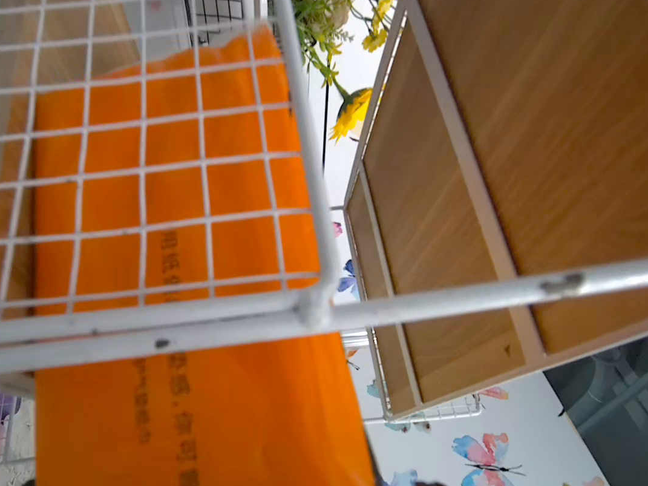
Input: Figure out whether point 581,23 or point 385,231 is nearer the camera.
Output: point 581,23
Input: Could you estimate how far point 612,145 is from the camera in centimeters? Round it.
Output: 14
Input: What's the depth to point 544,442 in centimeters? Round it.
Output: 91
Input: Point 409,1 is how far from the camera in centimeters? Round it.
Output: 26
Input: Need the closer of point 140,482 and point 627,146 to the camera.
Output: point 140,482
